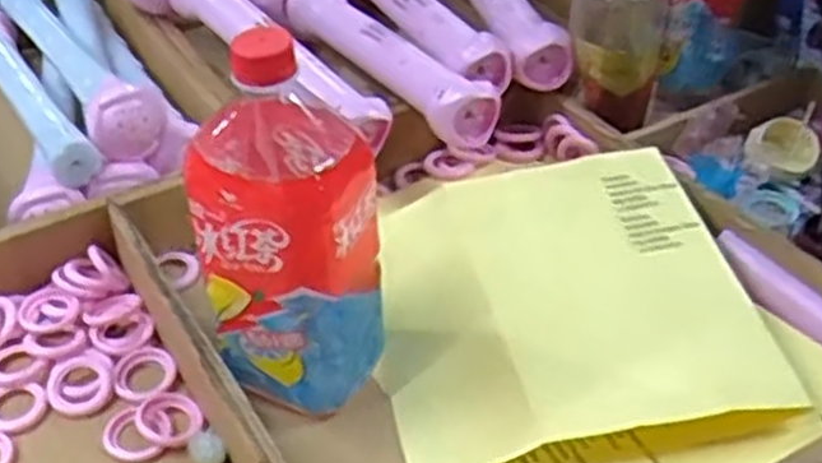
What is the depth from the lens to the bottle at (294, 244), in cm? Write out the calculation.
Opposite edges: (277, 24), (299, 413)
Real size across the line of sight ≈ 20.7 cm
Size in pixels = sqrt((299 - 277)^2 + (413 - 24)^2) = 390 px
Focal length ≈ 970 px
Distance from the camera = focal length * real size / size in pixels = 970 * 20.7 / 390 = 51.5 cm
